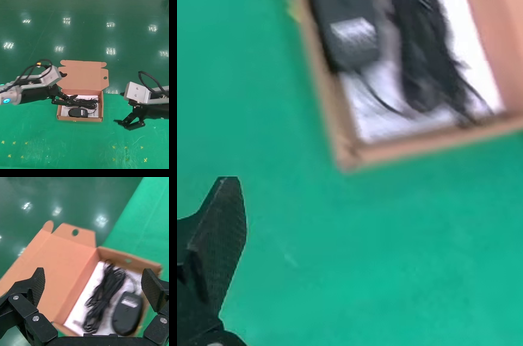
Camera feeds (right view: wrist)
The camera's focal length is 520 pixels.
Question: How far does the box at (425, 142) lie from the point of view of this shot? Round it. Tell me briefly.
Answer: 42 cm, roughly.

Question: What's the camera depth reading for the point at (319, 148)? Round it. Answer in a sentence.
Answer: That's 43 cm.

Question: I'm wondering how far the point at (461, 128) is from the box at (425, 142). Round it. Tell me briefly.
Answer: About 5 cm, straight-line.

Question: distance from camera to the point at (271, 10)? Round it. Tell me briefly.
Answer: Approximately 44 cm.

